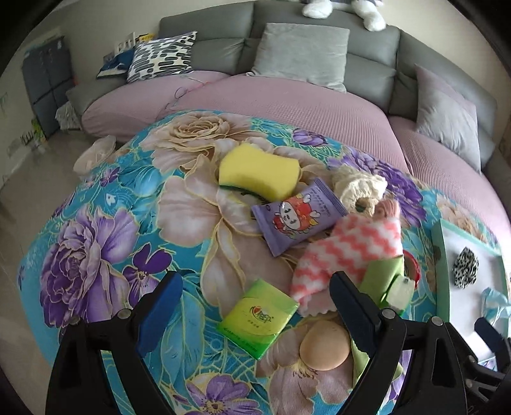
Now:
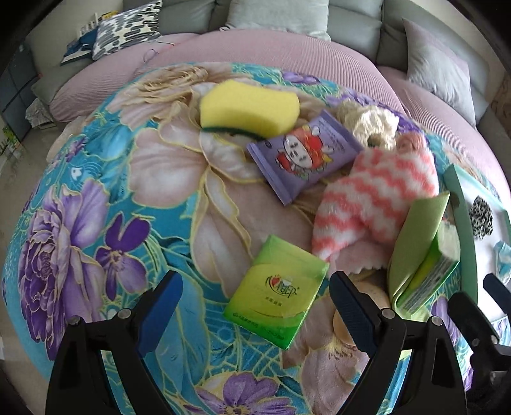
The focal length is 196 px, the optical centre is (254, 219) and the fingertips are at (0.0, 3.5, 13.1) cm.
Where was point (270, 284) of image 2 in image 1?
[253, 311]
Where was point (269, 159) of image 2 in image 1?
[267, 219]
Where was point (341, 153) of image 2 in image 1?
[327, 217]
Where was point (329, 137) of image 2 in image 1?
[318, 203]
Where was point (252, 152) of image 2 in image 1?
[255, 212]
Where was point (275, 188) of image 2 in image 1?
[269, 243]
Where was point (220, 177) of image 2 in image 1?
[229, 228]
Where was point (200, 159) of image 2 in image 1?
[215, 212]
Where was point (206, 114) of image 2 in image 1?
[224, 174]
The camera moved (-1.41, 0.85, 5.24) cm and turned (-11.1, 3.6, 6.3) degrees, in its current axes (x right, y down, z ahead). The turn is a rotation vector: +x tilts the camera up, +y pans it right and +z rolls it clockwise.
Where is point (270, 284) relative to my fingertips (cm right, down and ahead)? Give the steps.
Same point in image 1: (253, 311)
Lens distortion: small
Corrected for the turn = (253, 311) rotated by (11.1, -3.6, -6.3) degrees = (249, 268)
Parallax in x = 249 - 270 = -21 px
Pixels from centre = 249 - 254 = -5 px
Depth = (focal length * move right - pixels from centre * move ahead) / parallax = (196 * (-1.41) - (-5) * 5.24) / (-21) = (-276.36 - (-26.2)) / (-21) = -250.16 / (-21) = 11.9 cm
Right of the camera ~ 1.0 cm
Down from the camera ~ 4.1 cm
Offset = (right, down, depth) - fingertips = (1.0, 4.1, 11.9) - (0.0, 3.5, 13.1) = (1.0, 0.6, -1.2) cm
Would closing now pinch that exact spot? yes
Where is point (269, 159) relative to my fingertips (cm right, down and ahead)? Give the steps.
Same point in image 1: (267, 219)
Lens distortion: too large to triangulate
Depth by eye ~ 16.2 cm
Right of the camera = (x - centre x) * depth / focal length = (269 - 254) * 16.2 / 196 = 1.2 cm
Down from the camera = (y - centre y) * depth / focal length = (159 - 219) * 16.2 / 196 = -5.0 cm
Offset = (right, down, depth) - fingertips = (1.2, -5.0, 16.2) - (0.0, 3.5, 13.1) = (1.2, -8.5, 3.1) cm
Would closing now pinch that exact spot? no
